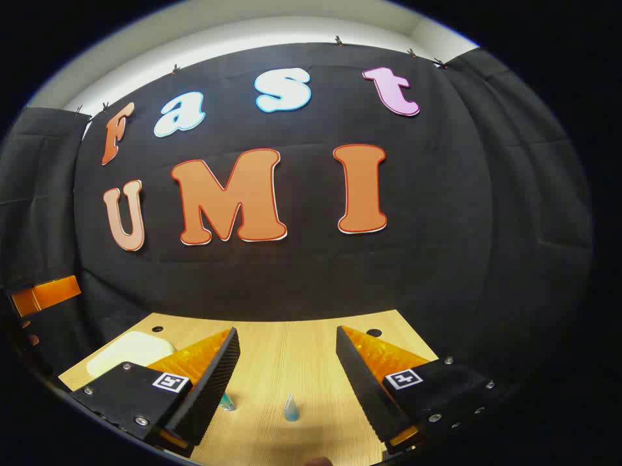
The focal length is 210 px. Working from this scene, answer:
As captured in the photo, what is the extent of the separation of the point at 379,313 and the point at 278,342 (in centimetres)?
38.3

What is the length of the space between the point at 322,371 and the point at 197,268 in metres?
0.539

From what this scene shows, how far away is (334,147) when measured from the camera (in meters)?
0.554

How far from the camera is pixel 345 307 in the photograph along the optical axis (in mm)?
690

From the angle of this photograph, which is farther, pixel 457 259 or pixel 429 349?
pixel 457 259

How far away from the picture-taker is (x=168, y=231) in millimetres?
580

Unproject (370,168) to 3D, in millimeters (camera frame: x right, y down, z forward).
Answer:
(179, -214, 572)

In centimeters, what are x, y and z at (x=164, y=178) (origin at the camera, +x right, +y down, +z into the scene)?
(-46.9, -21.2, 53.6)

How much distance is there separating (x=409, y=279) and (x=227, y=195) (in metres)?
0.682

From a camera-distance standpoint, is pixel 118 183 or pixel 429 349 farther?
pixel 118 183

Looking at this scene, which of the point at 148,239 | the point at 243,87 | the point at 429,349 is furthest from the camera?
the point at 148,239

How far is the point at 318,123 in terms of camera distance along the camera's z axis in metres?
0.534

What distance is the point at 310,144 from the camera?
0.549 m

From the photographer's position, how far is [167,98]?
46.8 cm

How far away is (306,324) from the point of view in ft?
2.207

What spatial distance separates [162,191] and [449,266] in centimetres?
107.6

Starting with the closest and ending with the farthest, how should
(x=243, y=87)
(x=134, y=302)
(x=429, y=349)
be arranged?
(x=429, y=349) < (x=243, y=87) < (x=134, y=302)

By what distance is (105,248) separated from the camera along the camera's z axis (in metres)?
0.569

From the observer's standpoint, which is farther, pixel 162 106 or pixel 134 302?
pixel 134 302

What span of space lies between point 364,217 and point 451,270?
461mm

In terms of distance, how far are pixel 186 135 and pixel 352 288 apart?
0.800m

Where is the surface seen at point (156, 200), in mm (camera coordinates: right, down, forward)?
(-513, -130, 551)

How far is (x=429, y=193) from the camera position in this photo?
1.966ft
